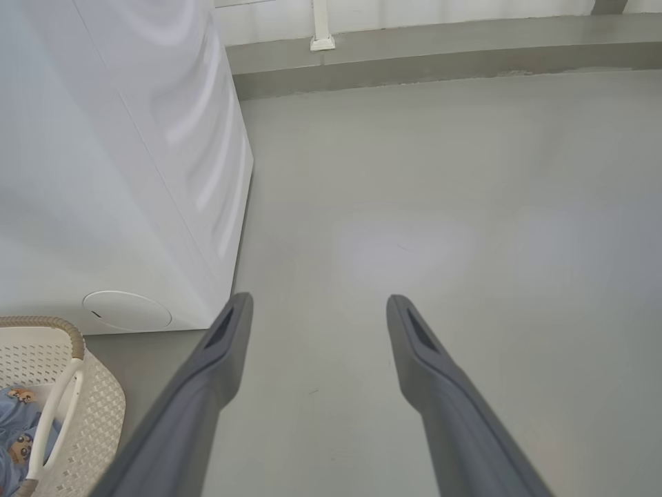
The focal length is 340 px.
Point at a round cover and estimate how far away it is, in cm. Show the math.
Position in the image: (126, 310)
Edge pixels: (82, 304), (171, 319)
Span in pixels = √((171 - 82)² + (319 - 304)²) = 90 px
Real span ≈ 10.8 cm
Distance from the camera = focal length × real span / span in pixels = 340 × 10.8 / 90 = 40.8 cm
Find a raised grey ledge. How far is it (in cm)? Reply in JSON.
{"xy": [487, 41], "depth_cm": 88.7}
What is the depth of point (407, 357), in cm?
8.4
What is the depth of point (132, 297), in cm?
40.7
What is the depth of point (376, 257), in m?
0.54
